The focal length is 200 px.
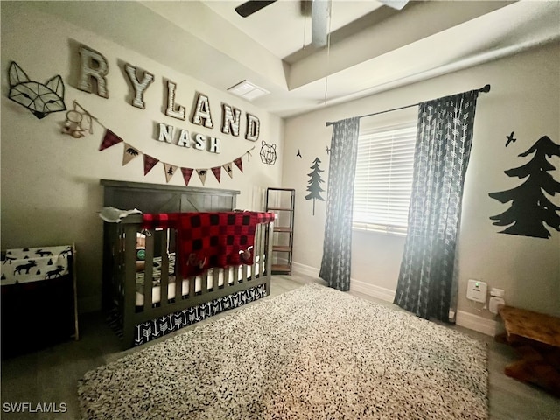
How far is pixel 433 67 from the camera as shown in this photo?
1895mm

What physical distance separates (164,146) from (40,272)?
1384 mm

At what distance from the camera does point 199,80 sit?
233 cm

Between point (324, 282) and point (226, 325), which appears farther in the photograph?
point (324, 282)

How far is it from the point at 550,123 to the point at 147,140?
3.38m

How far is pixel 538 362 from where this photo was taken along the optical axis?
1.23 metres

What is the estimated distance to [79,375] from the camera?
3.70 ft

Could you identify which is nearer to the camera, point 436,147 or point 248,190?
point 436,147

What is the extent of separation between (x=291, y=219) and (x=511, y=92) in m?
2.44

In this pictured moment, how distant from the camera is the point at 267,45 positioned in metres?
2.16

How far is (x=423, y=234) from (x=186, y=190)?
2491 mm

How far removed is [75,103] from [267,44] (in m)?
1.82

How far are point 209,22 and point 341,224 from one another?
2.40 meters

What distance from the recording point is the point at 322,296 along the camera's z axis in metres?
2.26

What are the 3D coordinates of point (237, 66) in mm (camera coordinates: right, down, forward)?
(-422, -1431, 2035)

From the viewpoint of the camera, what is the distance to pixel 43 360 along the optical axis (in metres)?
1.22

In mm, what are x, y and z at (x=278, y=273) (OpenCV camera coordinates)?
(-19, 907, 2928)

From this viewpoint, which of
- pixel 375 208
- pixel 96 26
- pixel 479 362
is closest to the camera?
pixel 479 362

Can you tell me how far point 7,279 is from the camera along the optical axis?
3.95ft

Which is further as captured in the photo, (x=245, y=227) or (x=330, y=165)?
(x=330, y=165)

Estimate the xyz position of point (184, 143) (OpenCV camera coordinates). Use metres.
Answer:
(-1.05, -0.73, 2.25)

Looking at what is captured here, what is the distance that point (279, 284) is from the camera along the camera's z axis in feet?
8.48

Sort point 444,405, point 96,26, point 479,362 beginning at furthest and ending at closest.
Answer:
point 96,26, point 479,362, point 444,405
